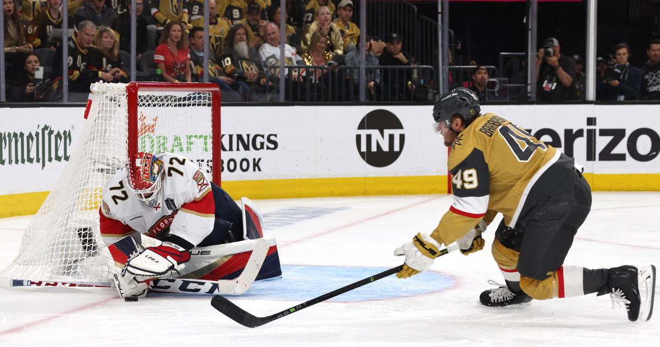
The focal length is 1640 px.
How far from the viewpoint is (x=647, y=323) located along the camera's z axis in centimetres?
621

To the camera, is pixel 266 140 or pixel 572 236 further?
pixel 266 140

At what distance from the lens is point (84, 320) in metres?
6.36

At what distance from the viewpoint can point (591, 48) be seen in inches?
656

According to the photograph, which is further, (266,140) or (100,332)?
(266,140)

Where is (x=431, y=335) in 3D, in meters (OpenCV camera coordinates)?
(0.37, 0.59, 5.95)

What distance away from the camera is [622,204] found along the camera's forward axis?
570 inches

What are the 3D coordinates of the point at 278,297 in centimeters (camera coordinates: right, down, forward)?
(-23, 55, 723)

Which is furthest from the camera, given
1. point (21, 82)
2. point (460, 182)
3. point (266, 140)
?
point (266, 140)

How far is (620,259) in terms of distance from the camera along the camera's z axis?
9.23 metres

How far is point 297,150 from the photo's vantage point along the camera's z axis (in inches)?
613

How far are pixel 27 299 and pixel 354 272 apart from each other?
194 centimetres

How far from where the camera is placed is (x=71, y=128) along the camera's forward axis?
516 inches

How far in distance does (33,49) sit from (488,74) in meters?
5.59

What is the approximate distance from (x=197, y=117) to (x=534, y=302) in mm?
3737

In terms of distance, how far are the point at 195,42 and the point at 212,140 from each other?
5656 millimetres

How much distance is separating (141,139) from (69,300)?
2.64 meters

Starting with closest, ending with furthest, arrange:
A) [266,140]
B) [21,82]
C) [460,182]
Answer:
1. [460,182]
2. [21,82]
3. [266,140]

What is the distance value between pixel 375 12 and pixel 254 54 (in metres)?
1.91

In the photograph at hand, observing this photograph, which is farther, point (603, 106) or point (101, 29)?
point (603, 106)

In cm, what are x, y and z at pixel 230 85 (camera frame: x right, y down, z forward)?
(-94, -83, 1547)

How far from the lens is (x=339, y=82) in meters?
16.1

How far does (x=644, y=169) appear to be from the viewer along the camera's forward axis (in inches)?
660
